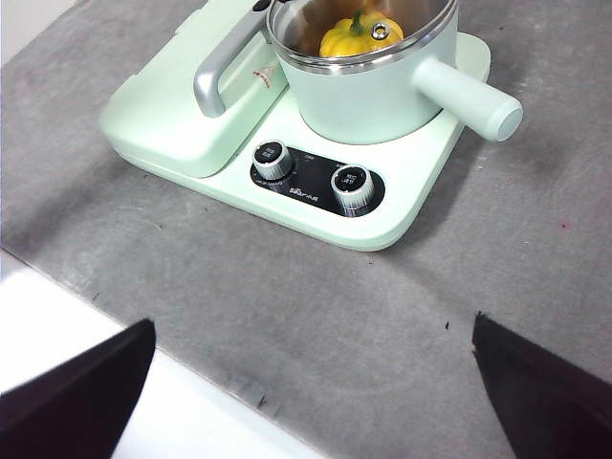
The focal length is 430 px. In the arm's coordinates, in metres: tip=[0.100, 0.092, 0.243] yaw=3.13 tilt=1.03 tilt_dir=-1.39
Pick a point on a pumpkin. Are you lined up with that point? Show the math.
Pumpkin: pixel (361, 35)
Where the gripper would land, going straight down: (414, 457)
Error right in the picture: about 0.010 m (as if seen from straight overhead; perspective puts the point's pixel left of the landing spot)
Error up in the picture: about 0.321 m
Picture right, in the arm's axes = (cos(yaw), sin(yaw)) = (cos(3.13), sin(3.13)) = (-1.000, 0.012)
Picture up, in the arm's axes = (-sin(yaw), cos(yaw)) = (-0.012, -1.000)
Move = error right * picture right + error up * picture up = 0.010 * (-1.000, 0.012) + 0.321 * (-0.012, -1.000) = (-0.014, -0.321) m
New position = tip + move = (0.100, 0.092) + (-0.014, -0.321) = (0.086, -0.229) m
Length of the move = sqrt((-0.014)^2 + (-0.321)^2) = 0.321 m
Lined up (within 0.02 m)? 0.321 >= 0.02, so no
